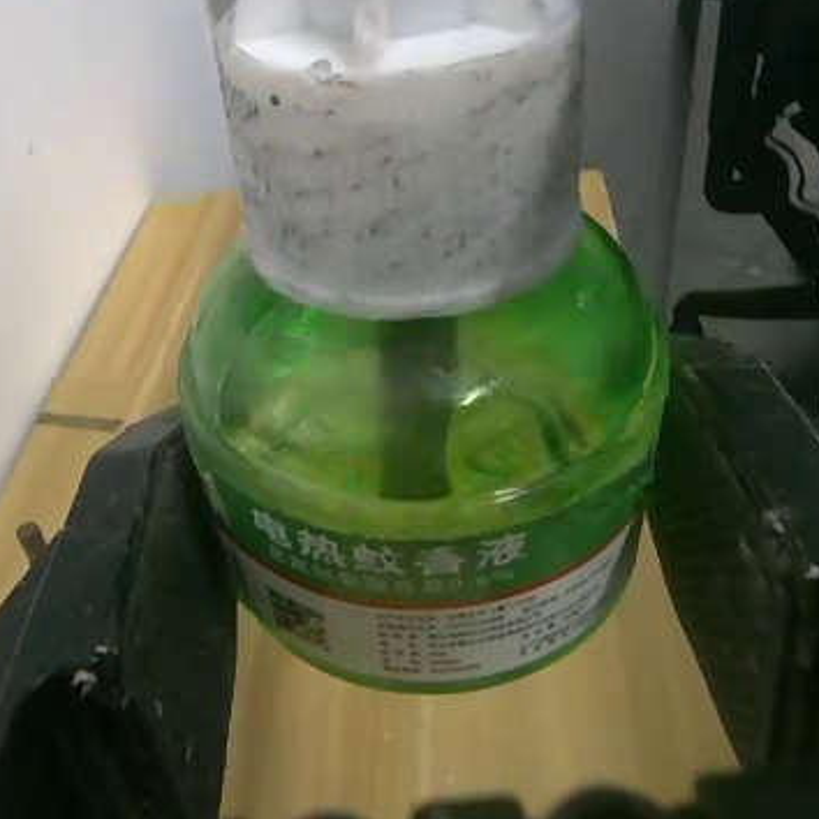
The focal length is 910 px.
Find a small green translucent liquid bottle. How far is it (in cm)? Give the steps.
Position in the image: (359, 542)
Opposite edges: (204, 482), (654, 446)
Size in the image = √((654 - 204)² + (482 - 446)²) = 451 px
Actual size ≈ 3.7 cm
Distance = focal length × actual size / size in the image = 910 × 3.7 / 451 = 7.5 cm
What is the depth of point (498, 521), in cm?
6.8
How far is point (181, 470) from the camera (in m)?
0.080
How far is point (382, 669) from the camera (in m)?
0.078
